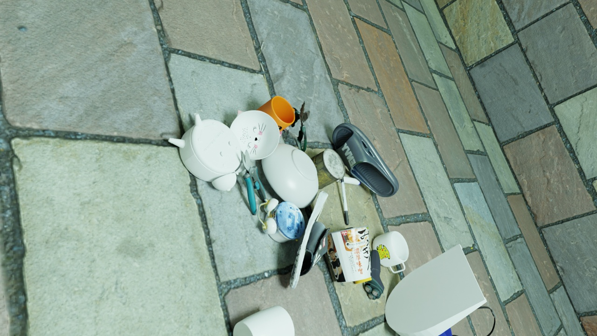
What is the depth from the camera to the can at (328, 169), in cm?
115.4
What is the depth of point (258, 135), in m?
0.97
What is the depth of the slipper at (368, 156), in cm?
126.0
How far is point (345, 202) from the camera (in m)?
1.20
